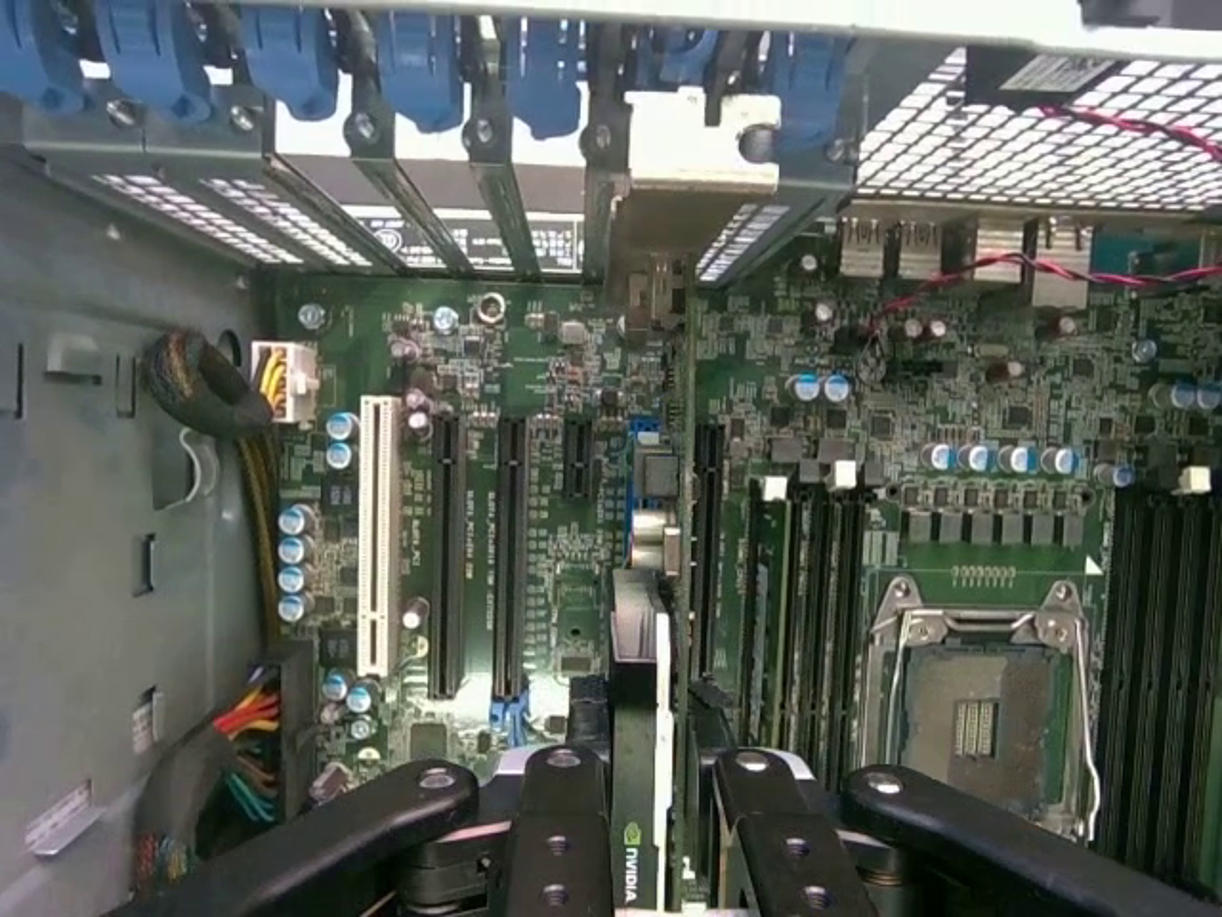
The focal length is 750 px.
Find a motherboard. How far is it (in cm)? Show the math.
Pixel: (913, 478)
Endpoints: (282, 492), (1138, 563)
Size in the image = sqrt((1138 - 282)^2 + (563 - 492)^2) = 859 px
True size: about 28.1 cm
Distance from the camera = focal length * true size / size in the image = 750 * 28.1 / 859 = 24.5 cm
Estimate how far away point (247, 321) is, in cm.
22.7
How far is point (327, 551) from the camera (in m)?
0.237
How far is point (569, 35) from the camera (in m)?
0.115
